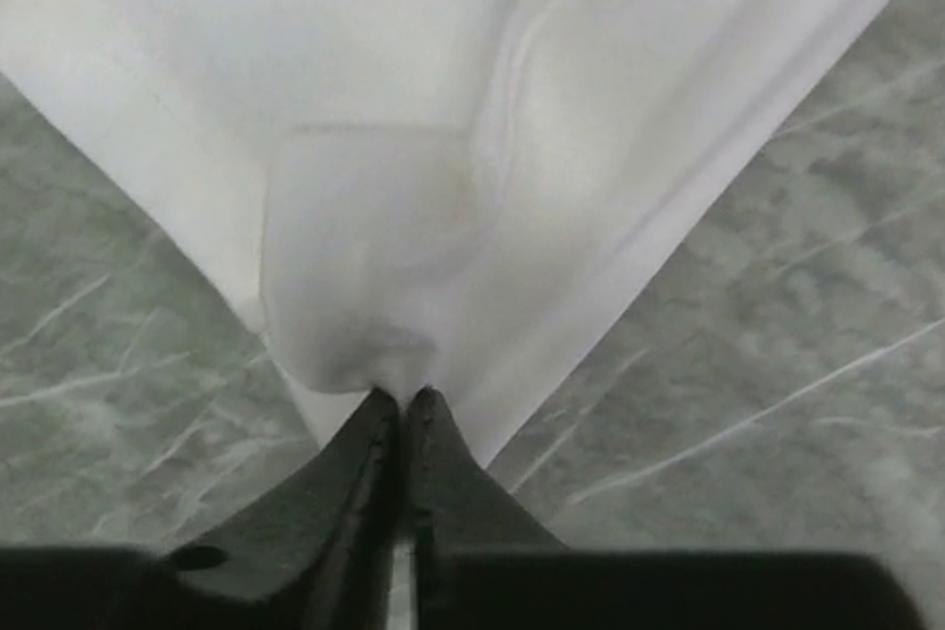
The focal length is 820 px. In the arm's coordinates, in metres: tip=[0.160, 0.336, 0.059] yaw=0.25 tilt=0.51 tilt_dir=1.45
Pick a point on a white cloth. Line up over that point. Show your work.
White cloth: pixel (456, 57)
Going straight down, the gripper lands at: (378, 320)
Offset right in the image ≈ 0.019 m
Offset up in the image ≈ 0.055 m
Image right, in the arm's axes = (cos(yaw), sin(yaw)) = (cos(0.25), sin(0.25)) = (0.969, 0.247)
Image up, in the arm's axes = (-sin(yaw), cos(yaw)) = (-0.247, 0.969)
Move = offset right × image right + offset up × image up = 0.019 × (0.969, 0.247) + 0.055 × (-0.247, 0.969) = (0.005, 0.058) m
New position = tip + move = (0.160, 0.336) + (0.005, 0.058) = (0.165, 0.394) m
Length of the move = √(0.005² + 0.058²) = 0.058 m
Already lined up (within 0.02 m)? 0.058 ≥ 0.02, so no
